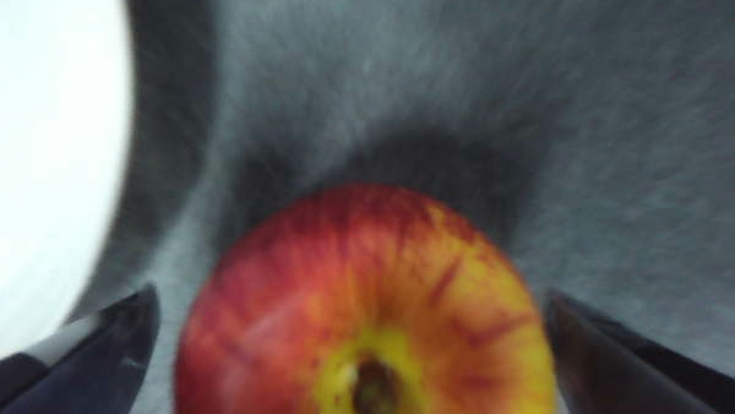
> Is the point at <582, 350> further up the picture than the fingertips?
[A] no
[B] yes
A
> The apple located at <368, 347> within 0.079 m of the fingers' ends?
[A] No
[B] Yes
B
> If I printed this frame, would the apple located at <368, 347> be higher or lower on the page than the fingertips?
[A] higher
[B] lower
B
